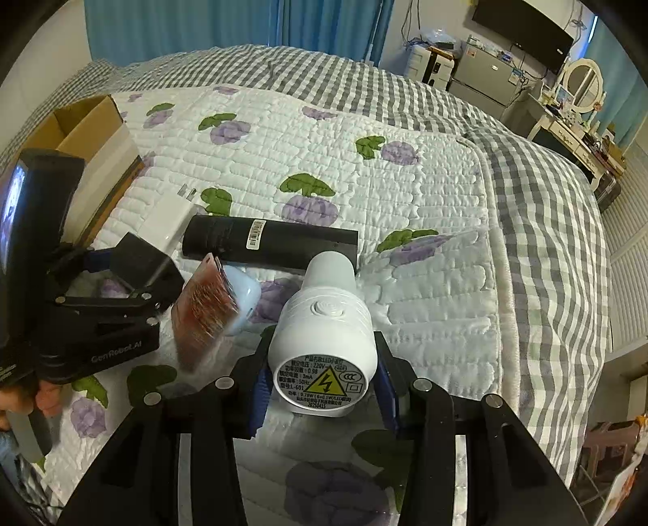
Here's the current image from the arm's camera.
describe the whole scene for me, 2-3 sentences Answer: A black gripper is reaching over a bed with a quilted floral pad and a grey-and-white checked cover. A white bottle-shaped item with a yellow warning triangle sits between the jaws, with a black cylinder, a reddish packet, a cardboard box and other small items nearby. A second black device with a hand at it is on the left, and a TV, a mirror and blue curtains are in the background.
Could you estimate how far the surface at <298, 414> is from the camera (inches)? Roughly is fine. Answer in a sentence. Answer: It's roughly 4 in from the lens.
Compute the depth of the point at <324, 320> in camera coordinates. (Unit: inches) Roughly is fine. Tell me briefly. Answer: 4 in from the camera.
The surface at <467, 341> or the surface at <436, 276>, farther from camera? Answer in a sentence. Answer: I'd go with the surface at <436, 276>.
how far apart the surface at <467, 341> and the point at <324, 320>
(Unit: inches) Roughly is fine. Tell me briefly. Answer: 3 in
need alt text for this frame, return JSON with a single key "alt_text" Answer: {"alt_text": "Wrist-camera view of black gripper jaws around a white object with a yellow warning triangle, on a floral quilted bed pad"}
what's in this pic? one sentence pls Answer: A gripper's view of assorted small items on a bed with a purple-flower quilted pad, in a bedroom with blue curtains and a wall-mounted TV.
